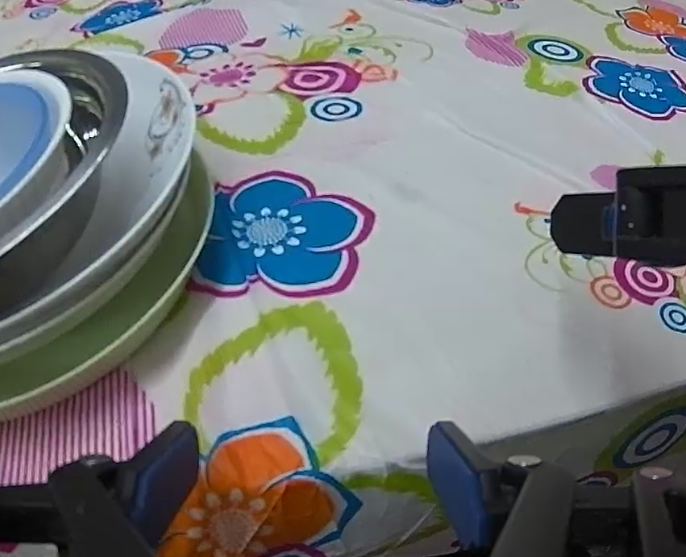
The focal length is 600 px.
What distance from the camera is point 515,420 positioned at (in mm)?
192

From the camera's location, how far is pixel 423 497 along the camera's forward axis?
193mm

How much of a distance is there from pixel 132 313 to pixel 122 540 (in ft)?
0.446

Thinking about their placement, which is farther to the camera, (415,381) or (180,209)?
(180,209)

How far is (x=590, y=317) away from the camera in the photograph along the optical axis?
0.223m

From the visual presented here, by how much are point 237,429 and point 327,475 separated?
1.33 inches

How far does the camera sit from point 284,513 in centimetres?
18.0

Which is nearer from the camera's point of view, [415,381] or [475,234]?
[415,381]

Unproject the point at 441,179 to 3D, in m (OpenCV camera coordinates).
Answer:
(0.047, -0.048, 0.285)

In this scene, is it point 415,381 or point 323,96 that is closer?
point 415,381

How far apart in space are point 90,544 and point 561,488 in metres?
0.074

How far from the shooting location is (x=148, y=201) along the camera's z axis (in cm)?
21.2

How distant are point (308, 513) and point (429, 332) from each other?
7.9 cm

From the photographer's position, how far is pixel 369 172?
0.288 m

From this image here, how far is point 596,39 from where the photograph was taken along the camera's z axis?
42.5cm

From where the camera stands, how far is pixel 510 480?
0.102 meters

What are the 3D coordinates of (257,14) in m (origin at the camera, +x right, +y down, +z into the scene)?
(-0.067, -0.209, 0.442)

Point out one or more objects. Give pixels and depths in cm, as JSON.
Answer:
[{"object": "tablecloth", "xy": [438, 204], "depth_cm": 27.1}]
